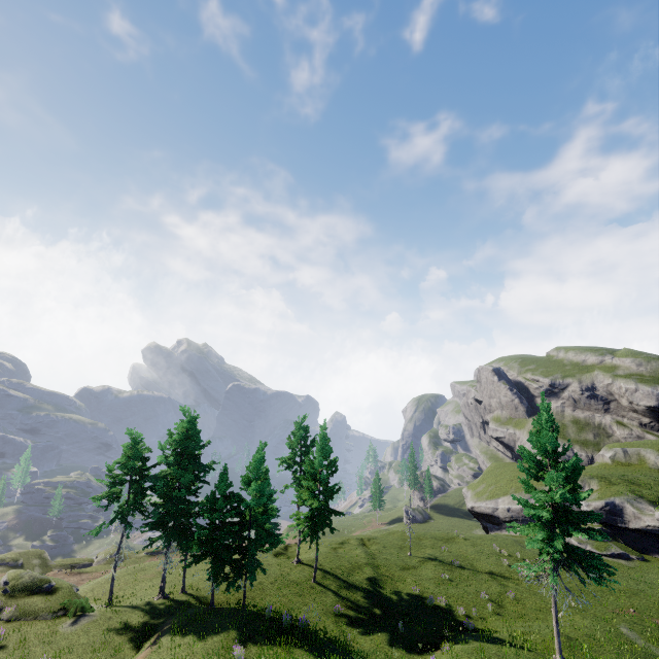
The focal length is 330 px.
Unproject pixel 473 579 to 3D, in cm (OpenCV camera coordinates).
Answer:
(1338, 2327, 3070)

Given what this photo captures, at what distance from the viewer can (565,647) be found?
67.5 ft

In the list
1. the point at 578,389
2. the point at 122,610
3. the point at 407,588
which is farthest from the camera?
the point at 578,389

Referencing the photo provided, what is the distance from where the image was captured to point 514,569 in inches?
1268

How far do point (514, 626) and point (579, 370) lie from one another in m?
59.7

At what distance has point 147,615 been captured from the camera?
22062mm

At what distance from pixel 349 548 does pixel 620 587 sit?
24922 millimetres

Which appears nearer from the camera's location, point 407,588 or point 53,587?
point 53,587

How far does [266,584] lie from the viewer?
1089 inches

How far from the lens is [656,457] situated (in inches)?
1822

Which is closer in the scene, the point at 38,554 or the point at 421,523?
the point at 38,554

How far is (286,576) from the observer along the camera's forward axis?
95.6 feet

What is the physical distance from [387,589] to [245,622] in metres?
14.6

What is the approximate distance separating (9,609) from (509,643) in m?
32.0

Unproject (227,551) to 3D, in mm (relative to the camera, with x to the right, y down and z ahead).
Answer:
(-6865, 14868, 22078)

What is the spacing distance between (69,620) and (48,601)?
2445mm

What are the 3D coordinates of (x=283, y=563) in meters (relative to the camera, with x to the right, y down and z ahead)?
(-4.40, 22.48, 31.62)

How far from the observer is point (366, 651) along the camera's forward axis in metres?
20.9

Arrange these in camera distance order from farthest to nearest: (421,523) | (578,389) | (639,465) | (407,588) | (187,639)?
(421,523) → (578,389) → (639,465) → (407,588) → (187,639)

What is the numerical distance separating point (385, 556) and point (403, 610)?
891cm

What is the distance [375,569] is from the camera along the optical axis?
31.4m

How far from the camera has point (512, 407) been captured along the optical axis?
70.2 metres

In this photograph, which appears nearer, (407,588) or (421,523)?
(407,588)
